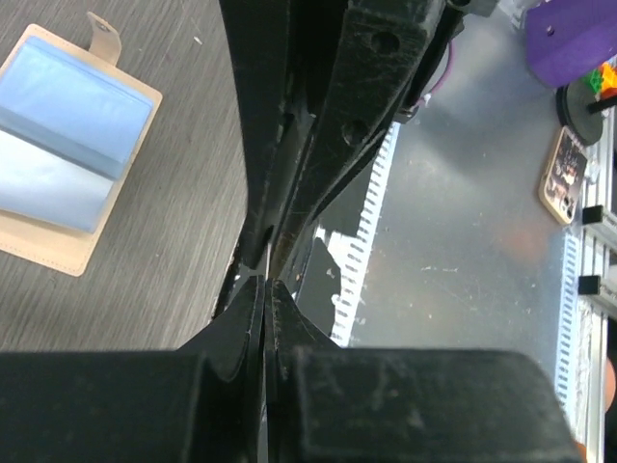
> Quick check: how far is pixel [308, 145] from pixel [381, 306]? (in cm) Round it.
About 30 cm
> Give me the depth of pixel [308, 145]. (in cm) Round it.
About 15 cm
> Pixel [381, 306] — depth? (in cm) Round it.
About 42 cm
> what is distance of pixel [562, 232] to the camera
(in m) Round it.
About 0.64 m
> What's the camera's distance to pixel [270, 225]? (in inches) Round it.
About 7 in
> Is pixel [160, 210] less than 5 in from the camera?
No
